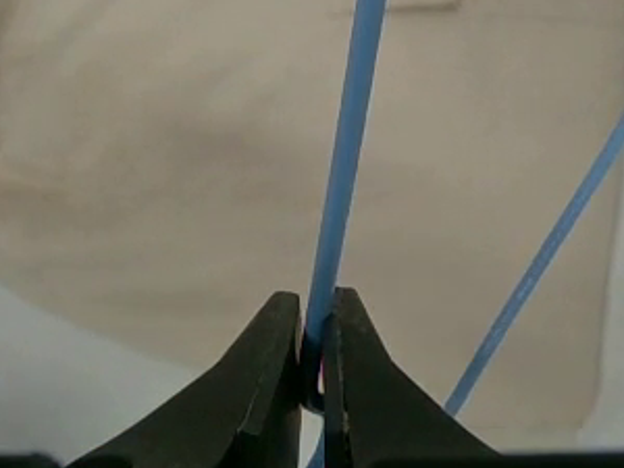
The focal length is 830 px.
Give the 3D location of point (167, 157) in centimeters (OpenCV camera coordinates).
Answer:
(-7.5, -4.0, 43.2)

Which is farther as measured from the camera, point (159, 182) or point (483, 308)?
point (159, 182)

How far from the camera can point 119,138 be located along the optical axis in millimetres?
456

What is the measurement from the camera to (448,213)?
13.58 inches

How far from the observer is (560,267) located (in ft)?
1.078

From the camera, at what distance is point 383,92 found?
345mm

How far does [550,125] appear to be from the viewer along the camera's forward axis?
0.319 m

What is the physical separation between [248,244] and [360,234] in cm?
6.2

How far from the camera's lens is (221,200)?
406 mm

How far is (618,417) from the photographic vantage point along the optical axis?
0.319 metres

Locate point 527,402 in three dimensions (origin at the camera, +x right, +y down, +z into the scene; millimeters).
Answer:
(89, 69, 338)

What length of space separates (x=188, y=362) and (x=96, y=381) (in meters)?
0.082

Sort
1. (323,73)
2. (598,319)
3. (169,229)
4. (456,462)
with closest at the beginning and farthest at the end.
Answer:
1. (456,462)
2. (598,319)
3. (323,73)
4. (169,229)

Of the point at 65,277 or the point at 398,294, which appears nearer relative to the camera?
the point at 398,294

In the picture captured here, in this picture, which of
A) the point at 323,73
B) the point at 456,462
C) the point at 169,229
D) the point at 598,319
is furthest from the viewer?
the point at 169,229

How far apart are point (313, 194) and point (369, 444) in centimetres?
29.7

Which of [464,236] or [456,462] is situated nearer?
[456,462]

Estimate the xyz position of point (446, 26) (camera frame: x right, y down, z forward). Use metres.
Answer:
(0.054, -0.084, 0.326)

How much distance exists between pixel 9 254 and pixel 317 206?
193 mm

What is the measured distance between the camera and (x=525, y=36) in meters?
0.311

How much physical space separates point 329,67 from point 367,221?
7.1cm

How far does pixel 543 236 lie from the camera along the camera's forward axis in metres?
0.327

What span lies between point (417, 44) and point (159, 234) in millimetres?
171
